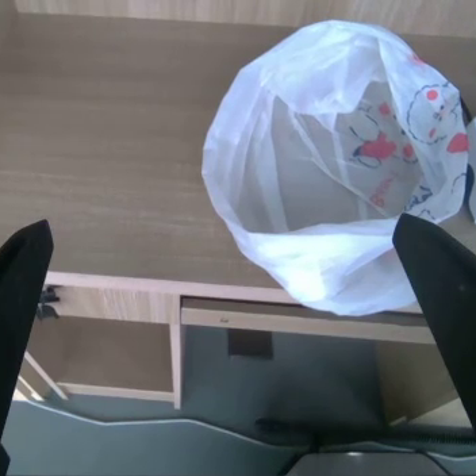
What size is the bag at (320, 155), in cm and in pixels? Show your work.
Physical size ≈ 25.8 cm
Edge pixels: (220, 107), (448, 217)
Apparent size = √((448 − 220)² + (217 − 107)²) = 253 px
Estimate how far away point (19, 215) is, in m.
0.488
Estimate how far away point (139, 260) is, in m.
0.459
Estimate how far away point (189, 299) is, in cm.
53.8
